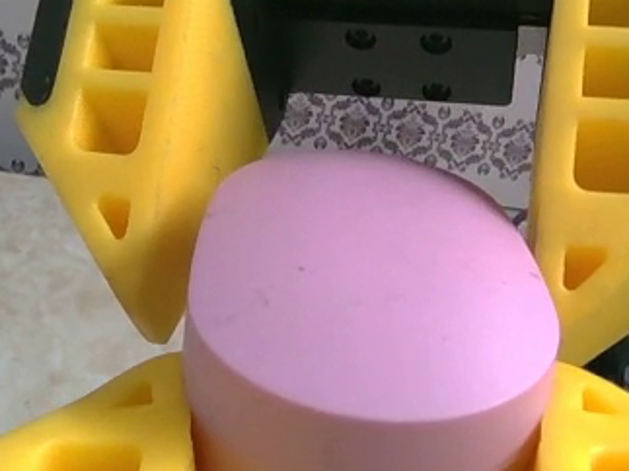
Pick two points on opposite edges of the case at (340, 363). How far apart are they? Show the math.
Physical size ~ 3.6 cm
Endpoints: (184, 339), (548, 395)
Size in pixels = sqrt((548 - 184)**2 + (395 - 339)**2) = 368 px
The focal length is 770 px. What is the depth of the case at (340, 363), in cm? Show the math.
Distance = focal length * physical size / size in pixels = 770 * 3.6 / 368 = 7.5 cm
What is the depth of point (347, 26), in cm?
16.0
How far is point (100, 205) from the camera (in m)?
0.109
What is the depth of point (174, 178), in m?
0.113
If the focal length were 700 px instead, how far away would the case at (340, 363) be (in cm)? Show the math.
Distance = focal length * physical size / size in pixels = 700 * 3.6 / 368 = 6.8 cm
